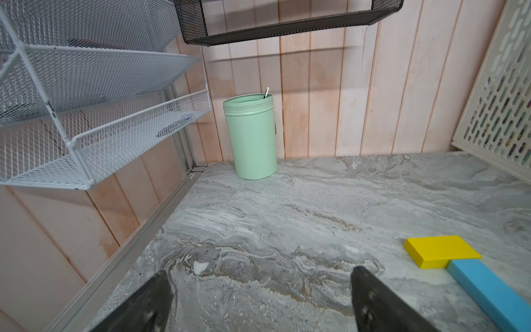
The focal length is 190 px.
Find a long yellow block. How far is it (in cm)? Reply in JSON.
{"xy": [432, 251], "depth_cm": 21.3}
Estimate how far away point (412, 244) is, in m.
0.223
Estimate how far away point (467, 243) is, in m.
0.232
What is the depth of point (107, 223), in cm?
33.4
